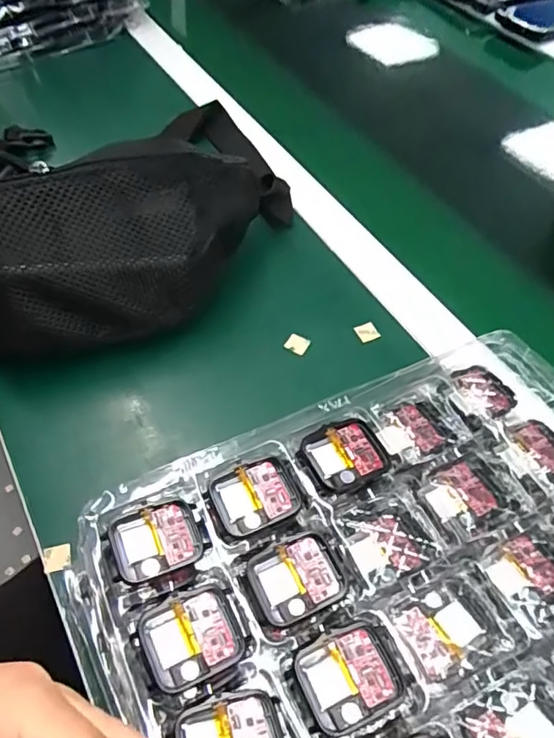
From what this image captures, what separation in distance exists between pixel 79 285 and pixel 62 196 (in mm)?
55

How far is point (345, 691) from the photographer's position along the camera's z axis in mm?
221

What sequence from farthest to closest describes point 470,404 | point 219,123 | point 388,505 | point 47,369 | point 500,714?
point 219,123 → point 47,369 → point 470,404 → point 388,505 → point 500,714

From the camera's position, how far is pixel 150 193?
366 mm

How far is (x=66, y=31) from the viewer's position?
2.076ft

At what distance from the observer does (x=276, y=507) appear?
0.889 ft

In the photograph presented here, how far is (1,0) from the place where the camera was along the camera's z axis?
1.916 feet

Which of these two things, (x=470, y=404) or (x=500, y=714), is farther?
(x=470, y=404)

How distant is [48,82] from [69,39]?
0.060 m

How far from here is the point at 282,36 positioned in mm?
1228

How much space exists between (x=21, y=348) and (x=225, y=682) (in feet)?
0.841

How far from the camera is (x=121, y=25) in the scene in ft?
2.202

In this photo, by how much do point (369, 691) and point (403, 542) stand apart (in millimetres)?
74

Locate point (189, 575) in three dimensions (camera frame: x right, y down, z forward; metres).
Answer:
(-0.043, 0.101, 0.248)

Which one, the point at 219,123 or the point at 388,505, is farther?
the point at 219,123

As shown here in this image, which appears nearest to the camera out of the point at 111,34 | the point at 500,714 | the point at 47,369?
the point at 500,714

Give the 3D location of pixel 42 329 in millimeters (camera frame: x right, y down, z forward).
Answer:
(-158, -25, 353)

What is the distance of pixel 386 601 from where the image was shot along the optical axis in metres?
0.250

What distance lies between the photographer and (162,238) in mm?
370

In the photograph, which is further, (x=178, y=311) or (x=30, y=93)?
(x=30, y=93)

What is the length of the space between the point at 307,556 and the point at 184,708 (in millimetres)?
87

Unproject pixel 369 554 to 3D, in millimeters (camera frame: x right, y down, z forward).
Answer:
(46, 94, 263)

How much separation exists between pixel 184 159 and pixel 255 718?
1.118 ft
